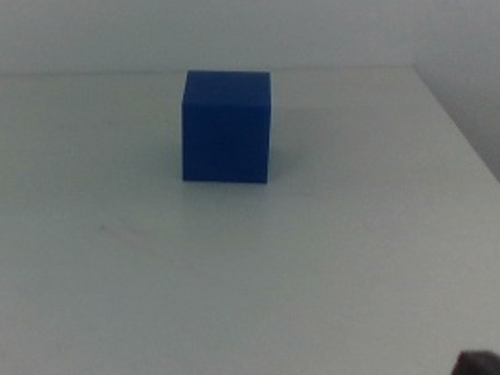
width of the blue cube near (226, 125) ... 2 inches
distance from camera to the blue cube near (226, 125) ... 18 inches
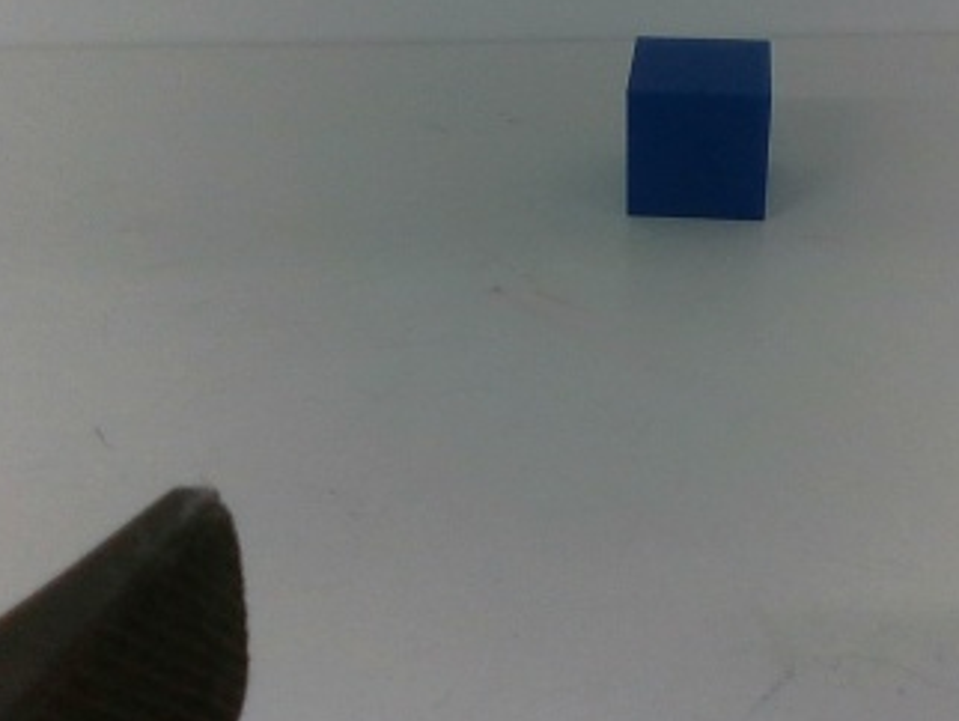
distance from camera to the blue cube near (695, 126) ... 18 inches
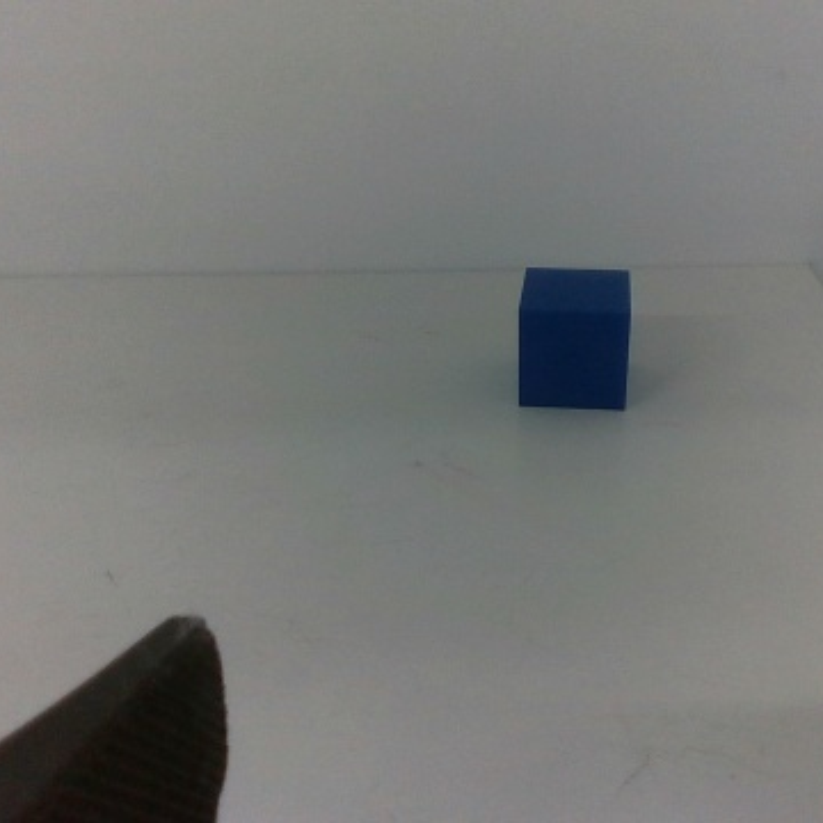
distance from camera to the blue cube near (574, 337) ... 18 inches
